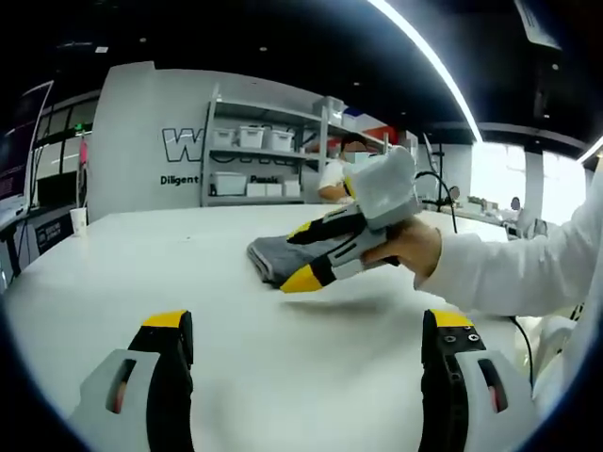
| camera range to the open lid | not in this picture |
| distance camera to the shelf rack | 2.75 m |
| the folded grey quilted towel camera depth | 0.30 m |
